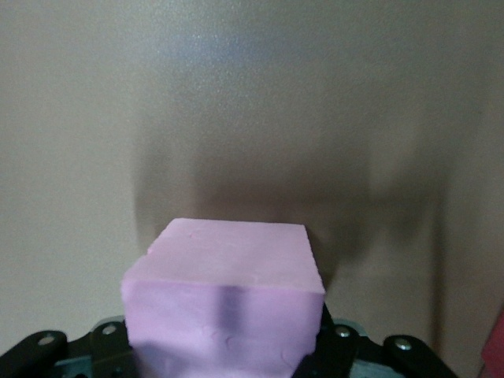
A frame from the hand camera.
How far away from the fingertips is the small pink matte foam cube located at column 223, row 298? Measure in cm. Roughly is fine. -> 8 centimetres, roughly.
